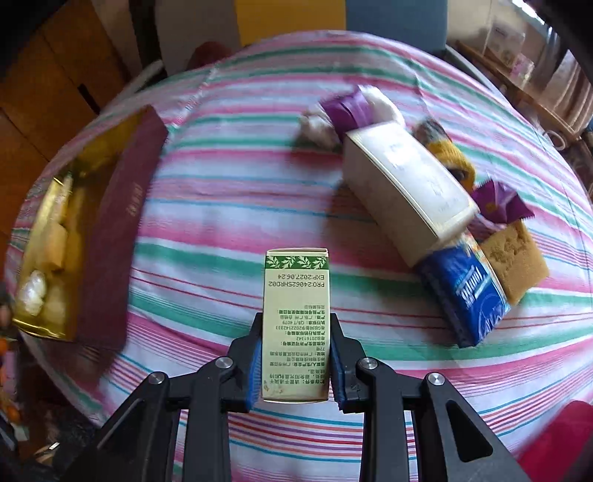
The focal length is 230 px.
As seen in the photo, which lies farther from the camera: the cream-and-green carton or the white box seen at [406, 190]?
the white box
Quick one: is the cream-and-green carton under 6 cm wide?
yes
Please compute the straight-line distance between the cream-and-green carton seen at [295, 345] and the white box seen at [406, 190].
12.2 cm
